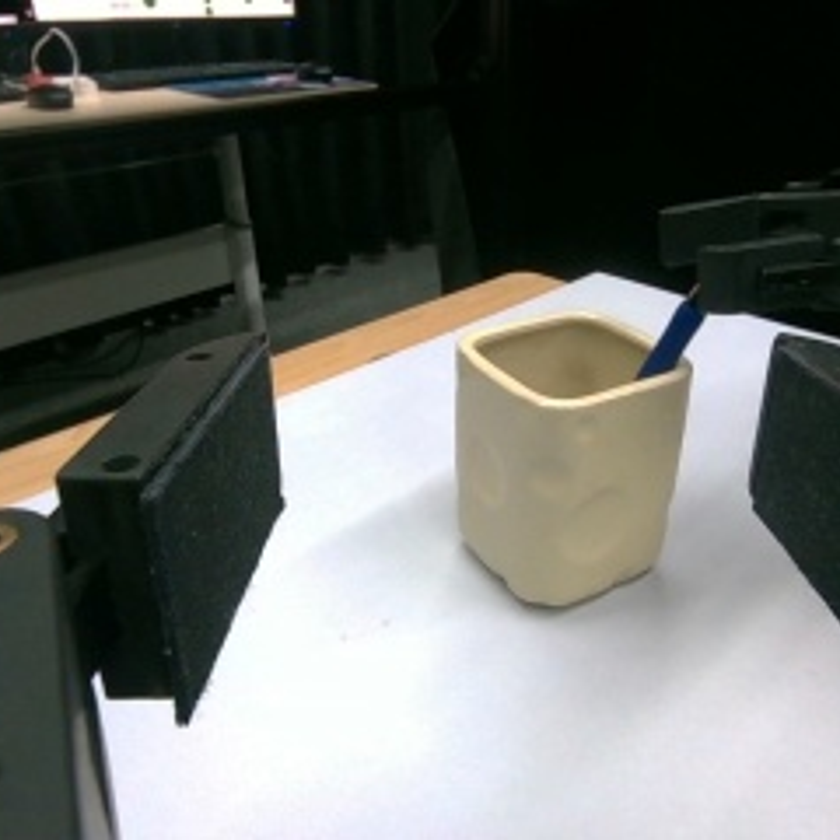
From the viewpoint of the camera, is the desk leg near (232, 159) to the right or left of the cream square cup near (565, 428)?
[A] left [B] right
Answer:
[A]
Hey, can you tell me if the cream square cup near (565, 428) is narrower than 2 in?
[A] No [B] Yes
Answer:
[A]
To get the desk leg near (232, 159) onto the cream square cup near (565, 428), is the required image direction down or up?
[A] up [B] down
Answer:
[B]
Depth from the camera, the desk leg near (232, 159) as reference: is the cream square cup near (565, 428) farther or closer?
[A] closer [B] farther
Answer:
[A]
